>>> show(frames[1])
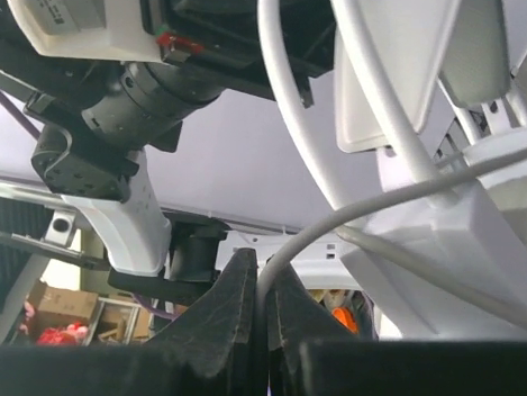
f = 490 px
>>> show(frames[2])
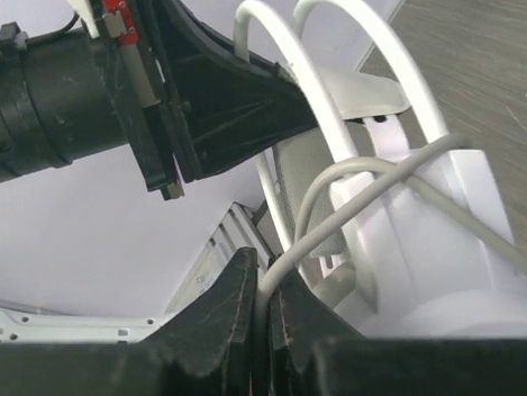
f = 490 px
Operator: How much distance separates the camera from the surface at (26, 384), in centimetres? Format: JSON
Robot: {"value_cm": 3.2}
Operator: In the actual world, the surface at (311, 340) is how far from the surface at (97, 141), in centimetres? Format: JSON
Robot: {"value_cm": 17.0}
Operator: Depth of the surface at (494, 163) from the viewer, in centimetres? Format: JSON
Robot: {"value_cm": 44.3}
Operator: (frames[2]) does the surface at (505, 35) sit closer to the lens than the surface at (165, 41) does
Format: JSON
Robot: {"value": false}
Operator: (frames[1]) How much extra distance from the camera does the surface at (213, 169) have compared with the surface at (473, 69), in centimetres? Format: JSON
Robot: {"value_cm": 55.8}
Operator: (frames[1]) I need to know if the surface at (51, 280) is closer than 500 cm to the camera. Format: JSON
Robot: {"value": true}
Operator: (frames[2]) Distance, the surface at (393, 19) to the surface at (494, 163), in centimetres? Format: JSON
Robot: {"value_cm": 27.5}
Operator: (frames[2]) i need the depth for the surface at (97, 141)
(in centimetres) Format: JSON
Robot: {"value_cm": 22.1}
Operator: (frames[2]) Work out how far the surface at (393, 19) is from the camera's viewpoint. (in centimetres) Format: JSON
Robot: {"value_cm": 62.8}
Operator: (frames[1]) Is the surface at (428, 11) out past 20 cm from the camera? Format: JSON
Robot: {"value": false}
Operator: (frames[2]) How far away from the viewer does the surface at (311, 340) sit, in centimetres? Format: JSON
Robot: {"value_cm": 8.0}
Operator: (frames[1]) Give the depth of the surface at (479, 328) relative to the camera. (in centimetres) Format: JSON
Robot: {"value_cm": 13.4}
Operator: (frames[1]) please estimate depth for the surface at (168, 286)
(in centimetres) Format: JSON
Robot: {"value_cm": 51.9}
